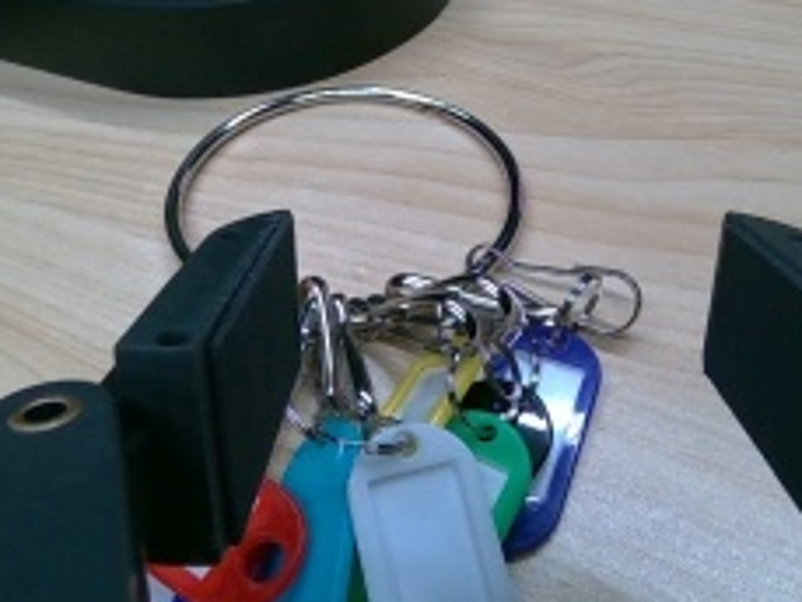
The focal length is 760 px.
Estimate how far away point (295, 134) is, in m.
0.208
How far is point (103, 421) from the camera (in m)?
0.067
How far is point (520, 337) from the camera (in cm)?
15.3
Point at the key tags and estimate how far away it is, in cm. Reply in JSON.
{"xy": [432, 512], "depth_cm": 11.9}
